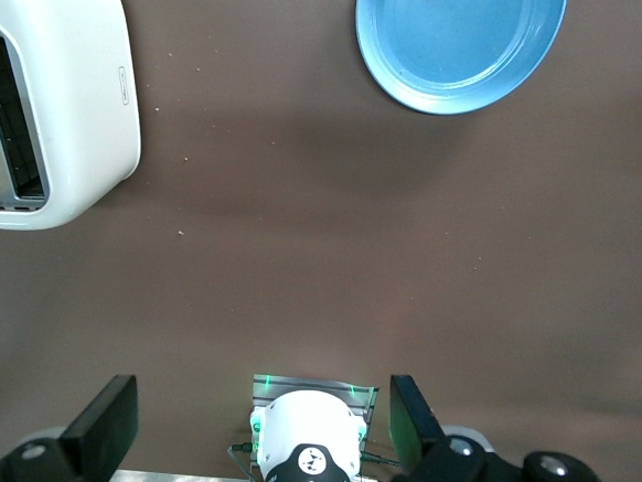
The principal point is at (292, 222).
Operator: Give the position of the toaster in the camera frame (x right, y down, z forward), in cm.
Robot: -18.7, -14.0, 30.4
